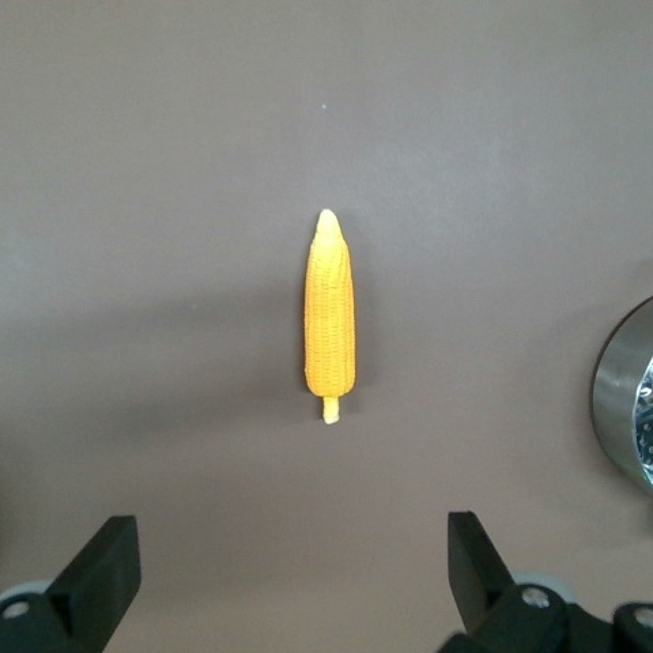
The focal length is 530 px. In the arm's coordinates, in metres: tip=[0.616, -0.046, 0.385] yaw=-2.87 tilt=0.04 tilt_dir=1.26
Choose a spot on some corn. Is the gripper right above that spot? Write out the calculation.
Corn: pixel (331, 336)
Where the gripper would land: (321, 339)
Error right in the picture ≈ 0.009 m
Error up in the picture ≈ 0.002 m
Picture right, in the arm's axes = (cos(yaw), sin(yaw)) = (cos(-2.87), sin(-2.87)) = (-0.963, -0.268)
Picture up, in the arm's axes = (-sin(yaw), cos(yaw)) = (0.268, -0.963)
Move = error right · picture right + error up · picture up = 0.009 · (-0.963, -0.268) + 0.002 · (0.268, -0.963) = (-0.008, -0.004) m
New position = tip + move = (0.616, -0.046) + (-0.008, -0.004) = (0.608, -0.050) m
Distance to move = √((-0.008)² + (-0.004)²) = 0.009 m
Lined up (within 0.02 m)? 0.009 < 0.02, so yes
